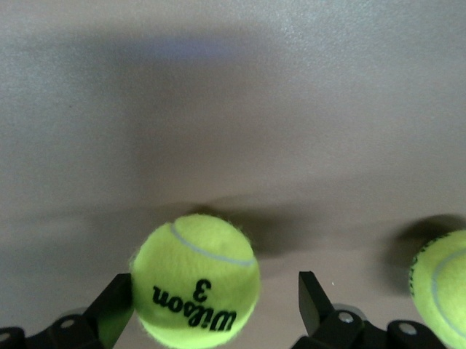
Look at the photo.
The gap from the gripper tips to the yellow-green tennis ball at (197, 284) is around 44 millimeters.
